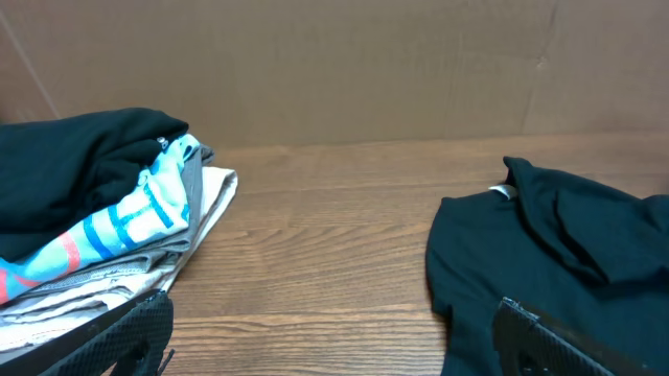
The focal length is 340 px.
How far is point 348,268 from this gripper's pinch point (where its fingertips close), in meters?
0.252

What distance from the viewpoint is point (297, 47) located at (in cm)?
52.4

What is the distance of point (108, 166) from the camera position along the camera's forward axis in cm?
32.9

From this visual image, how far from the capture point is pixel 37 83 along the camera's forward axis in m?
0.539

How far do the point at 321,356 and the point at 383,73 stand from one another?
0.440 meters

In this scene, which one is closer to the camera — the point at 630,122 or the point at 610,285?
the point at 610,285

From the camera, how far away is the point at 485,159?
0.544 m

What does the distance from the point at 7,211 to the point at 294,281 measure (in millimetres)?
263

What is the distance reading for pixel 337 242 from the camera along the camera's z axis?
0.377 m

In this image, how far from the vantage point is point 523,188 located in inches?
15.99

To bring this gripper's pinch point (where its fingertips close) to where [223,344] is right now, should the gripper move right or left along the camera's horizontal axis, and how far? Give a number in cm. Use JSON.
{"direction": "left", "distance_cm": 9.0}

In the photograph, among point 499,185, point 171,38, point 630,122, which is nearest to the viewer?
point 499,185

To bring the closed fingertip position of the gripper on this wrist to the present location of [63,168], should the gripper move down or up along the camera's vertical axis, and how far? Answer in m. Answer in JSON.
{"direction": "up", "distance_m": 0.053}

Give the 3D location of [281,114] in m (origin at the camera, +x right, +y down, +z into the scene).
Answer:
(-0.094, -0.129, 0.584)

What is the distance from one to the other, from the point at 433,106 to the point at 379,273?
14.23 inches

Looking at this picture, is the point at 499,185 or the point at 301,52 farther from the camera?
the point at 301,52

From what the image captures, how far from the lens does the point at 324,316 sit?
11.52 inches

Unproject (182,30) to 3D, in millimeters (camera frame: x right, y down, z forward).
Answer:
(-231, -237, 504)

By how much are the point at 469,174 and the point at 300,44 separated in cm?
32.4

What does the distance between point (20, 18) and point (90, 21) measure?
0.097 metres

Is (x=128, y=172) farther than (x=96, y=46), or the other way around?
(x=96, y=46)

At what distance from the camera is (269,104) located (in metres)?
0.574

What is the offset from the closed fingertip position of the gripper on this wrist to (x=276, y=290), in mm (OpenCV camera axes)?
(-56, 62, 225)

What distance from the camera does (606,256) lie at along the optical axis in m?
0.332

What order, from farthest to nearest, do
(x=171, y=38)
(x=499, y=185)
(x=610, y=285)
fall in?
(x=171, y=38) > (x=499, y=185) > (x=610, y=285)

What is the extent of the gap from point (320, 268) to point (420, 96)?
370 millimetres

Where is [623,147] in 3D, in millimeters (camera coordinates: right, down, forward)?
(484, -70, 566)
